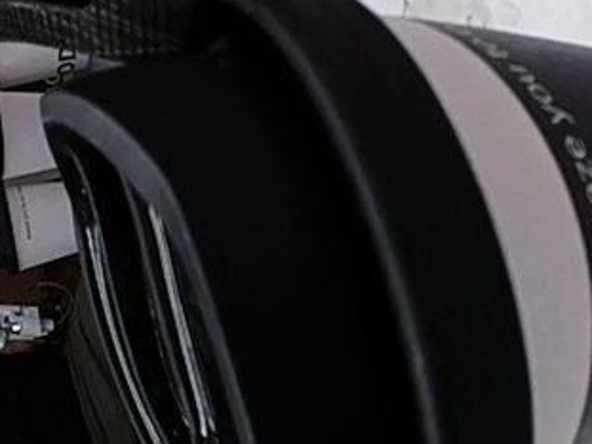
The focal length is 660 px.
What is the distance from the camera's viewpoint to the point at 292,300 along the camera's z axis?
58mm

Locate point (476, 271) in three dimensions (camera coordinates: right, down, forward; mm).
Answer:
(17, 5, 61)

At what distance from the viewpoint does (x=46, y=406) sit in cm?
97.0

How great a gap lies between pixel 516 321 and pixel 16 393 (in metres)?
1.048

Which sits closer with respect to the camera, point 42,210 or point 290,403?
point 290,403

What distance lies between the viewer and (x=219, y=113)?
0.064 m

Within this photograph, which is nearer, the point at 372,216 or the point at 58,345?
the point at 372,216

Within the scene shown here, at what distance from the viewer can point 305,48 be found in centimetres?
6.4

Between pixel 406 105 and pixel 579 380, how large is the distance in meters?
0.037

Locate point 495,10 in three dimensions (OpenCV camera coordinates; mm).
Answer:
(57, -62, 179)

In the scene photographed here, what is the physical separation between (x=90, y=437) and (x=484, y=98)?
1055mm

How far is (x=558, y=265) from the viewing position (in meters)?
0.067

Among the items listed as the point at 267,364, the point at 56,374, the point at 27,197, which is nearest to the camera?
the point at 267,364

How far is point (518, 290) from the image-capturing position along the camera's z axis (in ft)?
0.206

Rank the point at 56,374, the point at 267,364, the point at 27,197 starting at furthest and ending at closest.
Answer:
1. the point at 56,374
2. the point at 27,197
3. the point at 267,364

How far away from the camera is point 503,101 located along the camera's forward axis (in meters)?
0.071

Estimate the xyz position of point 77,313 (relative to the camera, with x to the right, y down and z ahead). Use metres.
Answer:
(-0.314, 0.126, 0.900)

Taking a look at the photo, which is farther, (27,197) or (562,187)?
(27,197)

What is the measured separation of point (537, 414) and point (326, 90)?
40 mm

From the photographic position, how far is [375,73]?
0.212 feet

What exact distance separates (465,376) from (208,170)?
0.031 m

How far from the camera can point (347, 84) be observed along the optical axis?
0.206 feet

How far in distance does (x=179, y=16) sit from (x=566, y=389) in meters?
0.063
